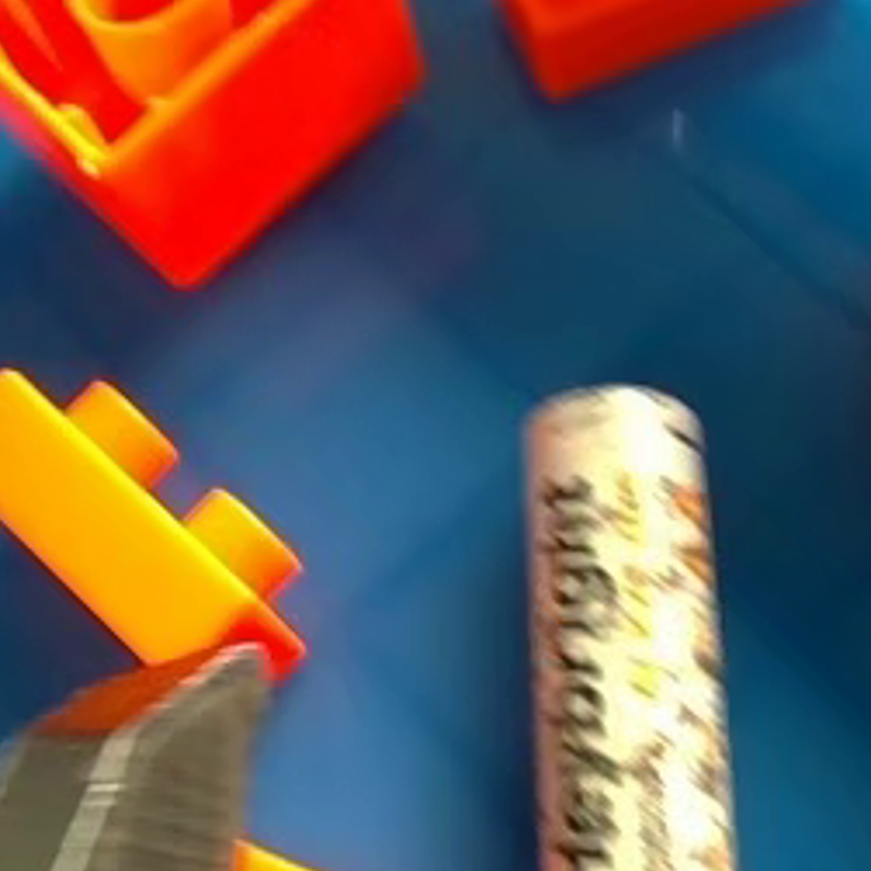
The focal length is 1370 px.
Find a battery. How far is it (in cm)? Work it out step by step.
Position in the image: (629, 758)
Opposite edges: (536, 727), (726, 719)
Apparent size = sqrt((726 - 536)^2 + (727 - 719)^2) = 190 px
Physical size ≈ 1.4 cm
Distance = focal length * physical size / apparent size = 1370 * 1.4 / 190 = 10.1 cm
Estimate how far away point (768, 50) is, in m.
0.129
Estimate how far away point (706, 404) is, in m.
0.118
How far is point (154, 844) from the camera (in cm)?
7.8
